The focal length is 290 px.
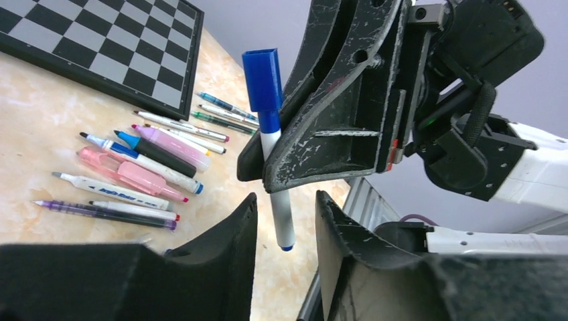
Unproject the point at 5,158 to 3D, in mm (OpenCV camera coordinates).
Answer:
(-248, -2, 250)

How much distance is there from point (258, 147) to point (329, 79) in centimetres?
4.9

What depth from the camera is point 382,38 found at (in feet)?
0.470

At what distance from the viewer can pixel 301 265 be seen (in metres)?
0.403

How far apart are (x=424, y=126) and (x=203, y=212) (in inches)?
10.24

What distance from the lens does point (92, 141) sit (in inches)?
11.88

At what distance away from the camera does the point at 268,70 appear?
113 millimetres

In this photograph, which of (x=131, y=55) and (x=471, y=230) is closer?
(x=131, y=55)

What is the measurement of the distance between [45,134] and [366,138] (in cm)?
30.7

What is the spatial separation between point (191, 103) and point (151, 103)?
84mm

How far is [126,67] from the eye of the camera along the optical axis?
1.209 ft

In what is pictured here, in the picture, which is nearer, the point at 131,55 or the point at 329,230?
the point at 329,230

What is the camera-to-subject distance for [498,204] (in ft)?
1.924

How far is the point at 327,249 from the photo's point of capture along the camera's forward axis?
0.078m

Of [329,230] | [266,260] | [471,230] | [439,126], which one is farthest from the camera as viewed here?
[471,230]

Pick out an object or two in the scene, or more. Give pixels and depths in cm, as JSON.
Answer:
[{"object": "chessboard", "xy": [101, 54], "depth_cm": 35.5}, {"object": "blue-capped marker", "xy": [271, 134], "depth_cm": 12.4}]

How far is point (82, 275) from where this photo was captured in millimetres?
32

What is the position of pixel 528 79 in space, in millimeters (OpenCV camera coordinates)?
(398, -134, 475)
